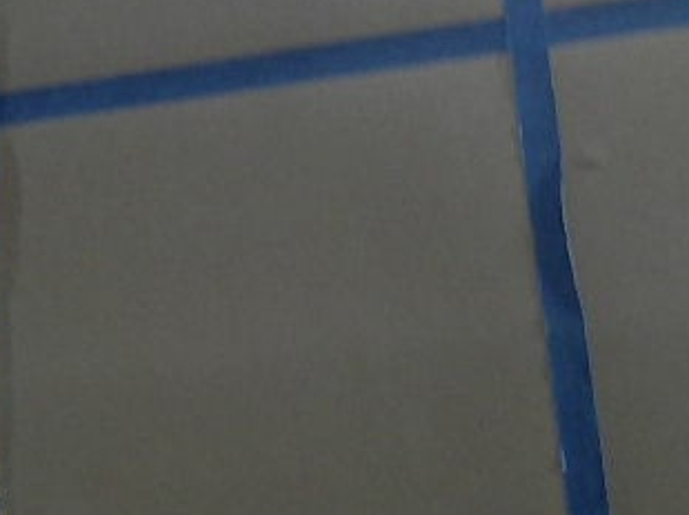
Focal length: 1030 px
Check whether the distance from the camera to pixel x=392, y=16 exceeds 61cm. Reply YES or NO. Answer: NO.
Estimate how far from the lens pixel x=103, y=196 is. Answer: 27.6cm.
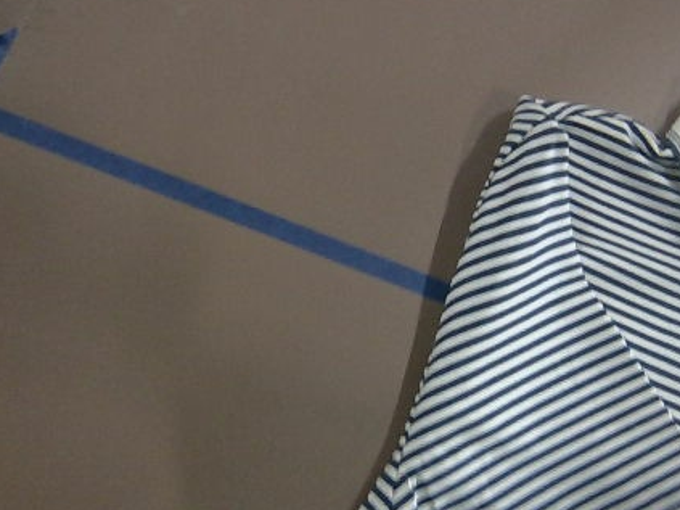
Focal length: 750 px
Check whether the distance from the camera to pixel x=483, y=272 exceeds 10cm. Reply YES or NO. Answer: YES.
Estimate how far from the lens pixel x=312, y=337 is. Answer: 31.5cm.
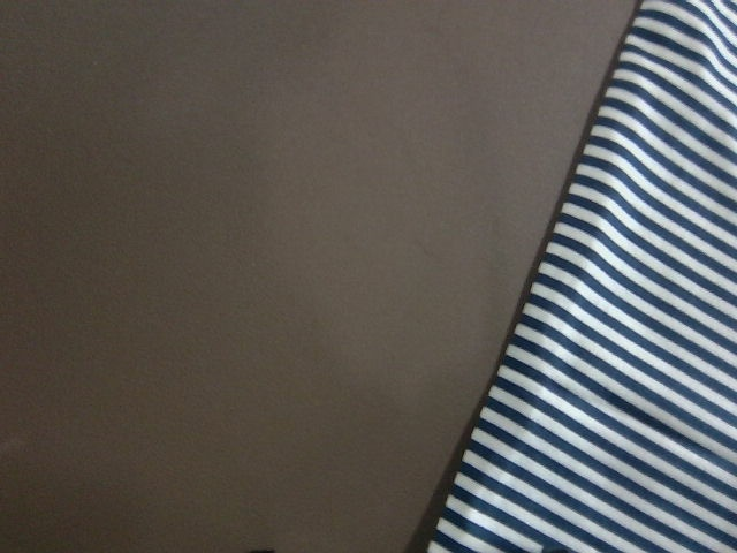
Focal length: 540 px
Check whether the distance from the camera to pixel x=580, y=154 exceeds 8.9cm. Reply YES or NO. Answer: YES.
Estimate how far from the lens pixel x=456, y=75 is. Answer: 15.8cm.
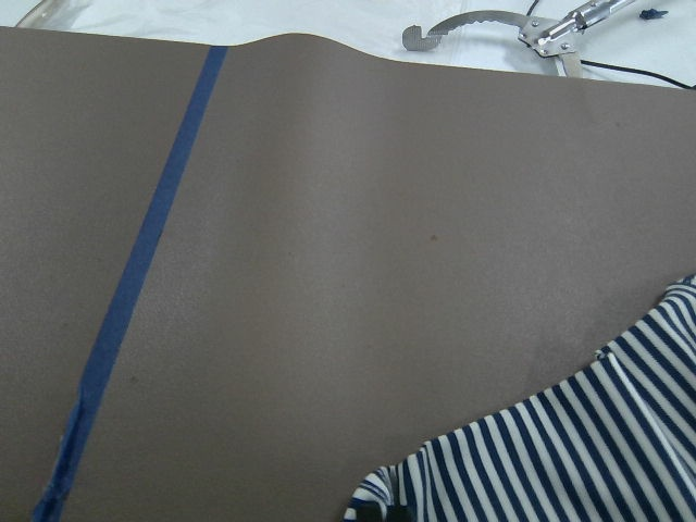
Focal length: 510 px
Check whether the distance from the camera to pixel x=526, y=258 exceeds 30cm. Reply YES or NO. Answer: NO.
Estimate how far from the lens pixel x=19, y=174 is. Answer: 23.1cm.
